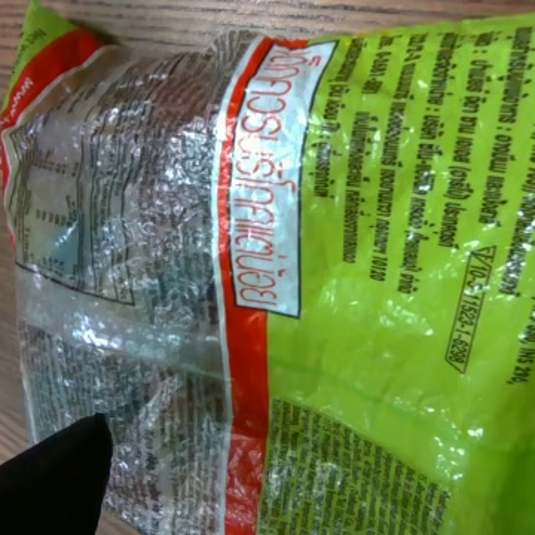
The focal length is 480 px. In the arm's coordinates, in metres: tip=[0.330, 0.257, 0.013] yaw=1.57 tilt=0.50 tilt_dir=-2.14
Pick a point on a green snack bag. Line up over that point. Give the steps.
Green snack bag: pixel (381, 238)
Going straight down, the gripper lands at: (314, 442)
Gap right in the picture ≈ 0.015 m
Gap up in the picture ≈ 0.041 m
Picture right, in the arm's axes = (cos(yaw), sin(yaw)) = (cos(1.57), sin(1.57)) = (0.001, 1.000)
Picture up, in the arm's axes = (-sin(yaw), cos(yaw)) = (-1.000, 0.001)
Move = gap right · picture right + gap up · picture up = 0.015 · (0.001, 1.000) + 0.041 · (-1.000, 0.001) = (-0.041, 0.015) m
New position = tip + move = (0.330, 0.257) + (-0.041, 0.015) = (0.289, 0.272) m
Distance to move = √((-0.041)² + 0.015²) = 0.044 m
Lined up already (within 0.02 m)? 0.044 ≥ 0.02, so no
